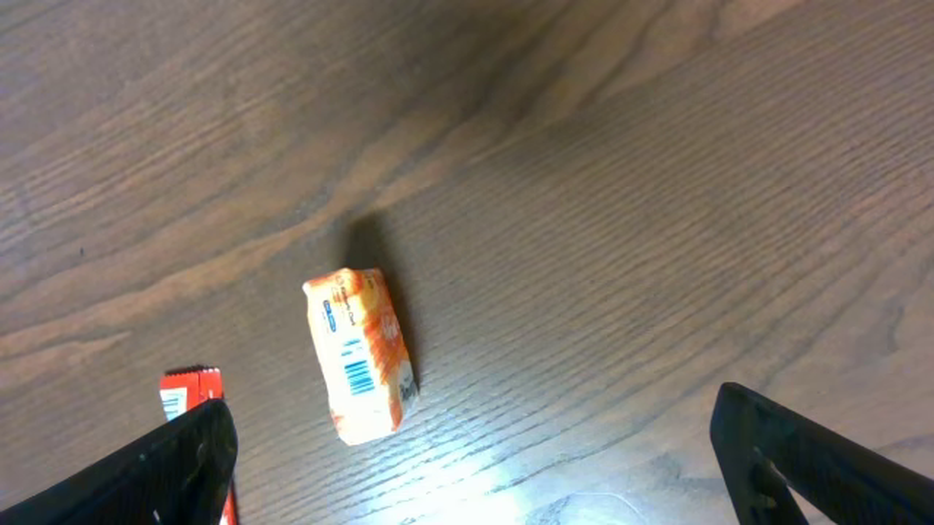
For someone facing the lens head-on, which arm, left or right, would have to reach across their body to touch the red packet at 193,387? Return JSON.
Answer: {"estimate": "left"}
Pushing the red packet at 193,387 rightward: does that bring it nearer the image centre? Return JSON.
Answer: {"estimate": "yes"}
